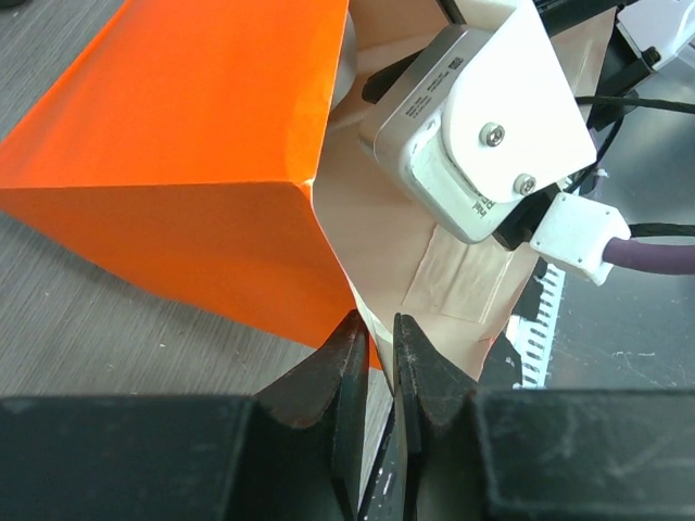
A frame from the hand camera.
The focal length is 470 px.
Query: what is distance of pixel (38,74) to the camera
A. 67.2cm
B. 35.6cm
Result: B
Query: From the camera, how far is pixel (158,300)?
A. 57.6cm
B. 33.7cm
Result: B
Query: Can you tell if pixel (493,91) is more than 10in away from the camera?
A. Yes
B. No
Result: B
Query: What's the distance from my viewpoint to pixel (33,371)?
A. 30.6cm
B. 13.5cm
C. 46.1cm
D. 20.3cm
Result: A
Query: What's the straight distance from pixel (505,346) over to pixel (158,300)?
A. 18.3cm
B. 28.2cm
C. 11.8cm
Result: B
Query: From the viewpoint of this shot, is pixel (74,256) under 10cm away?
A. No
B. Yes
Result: A
